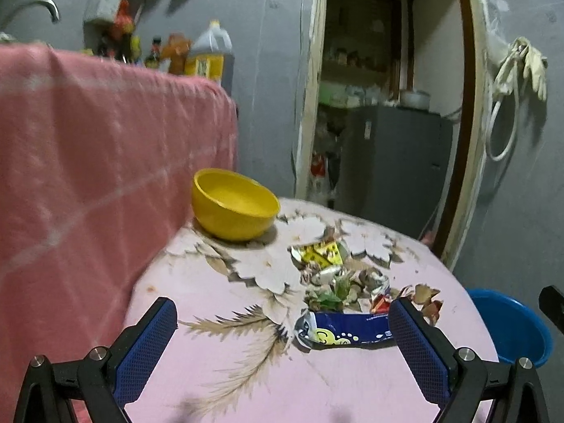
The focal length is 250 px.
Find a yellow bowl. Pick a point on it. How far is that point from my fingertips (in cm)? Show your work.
Where the fingertips would meet: at (279, 293), depth: about 13.1 cm
Yellow bowl: at (236, 214), depth: about 32.3 cm
Ahead = object depth - fingertip depth = 32.3 - 13.1 = 19.2 cm
Right of the fingertips: about -5.6 cm
Down from the fingertips: about -5.1 cm
Distance = sqrt(ahead^2 + right^2 + down^2) = sqrt(19.2^2 + (-5.6)^2 + (-5.1)^2) = 20.6 cm
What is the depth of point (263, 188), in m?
0.433
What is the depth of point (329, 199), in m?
1.793
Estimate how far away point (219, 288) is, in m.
0.262
